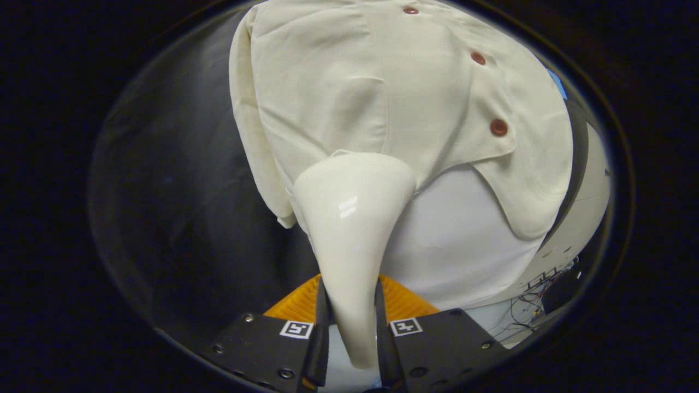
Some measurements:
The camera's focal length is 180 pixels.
What's the range from the camera to point (x=318, y=319)?
Answer: I'd estimate 7.3 centimeters.
please estimate depth for point (x=405, y=297)
Answer: Maybe 9.3 centimeters.
How far is point (x=353, y=294) from me, looking through this camera?
Answer: Around 10.1 centimeters.
As seen in the photo, which lies farther from the camera: point (x=347, y=315) or point (x=300, y=320)?
Answer: Point (x=347, y=315).
